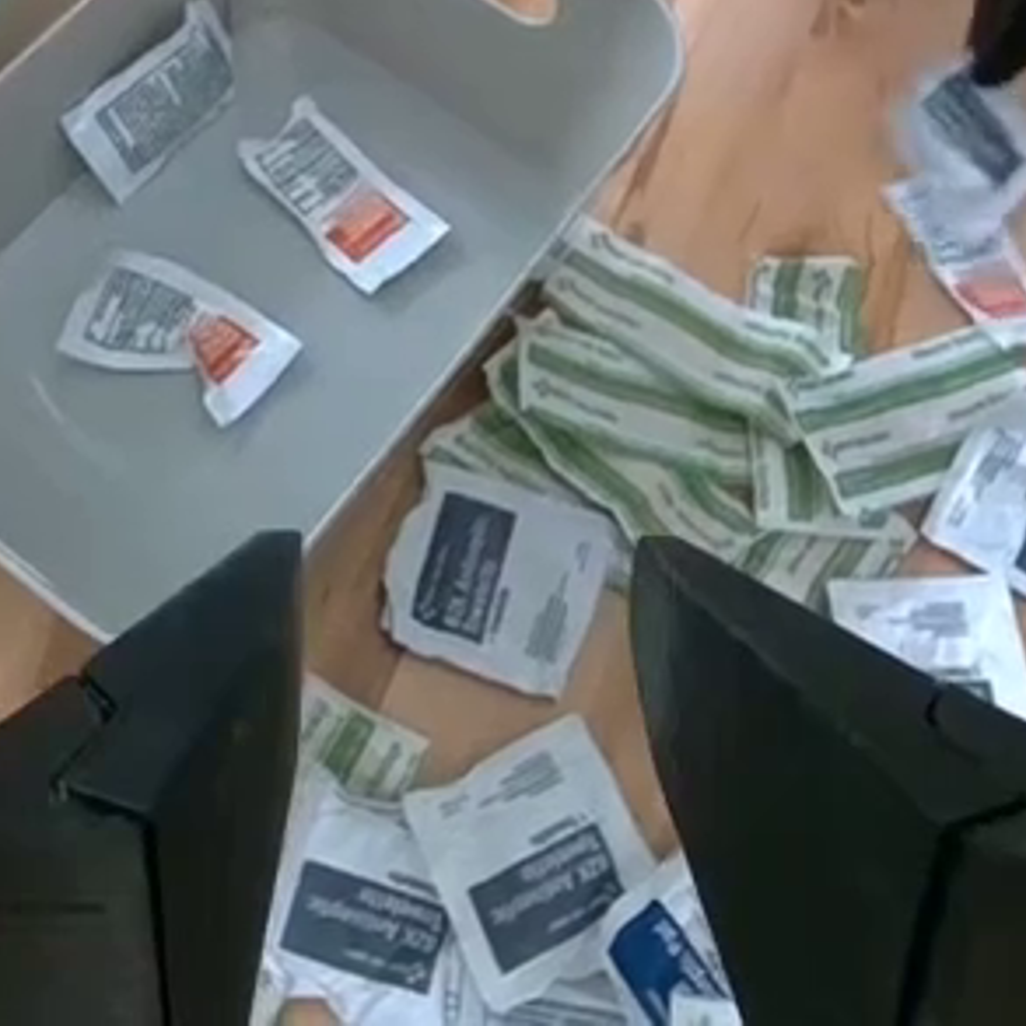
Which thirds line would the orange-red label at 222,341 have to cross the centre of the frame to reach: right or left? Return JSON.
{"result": "right"}
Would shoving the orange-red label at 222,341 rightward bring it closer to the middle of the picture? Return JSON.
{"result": "yes"}
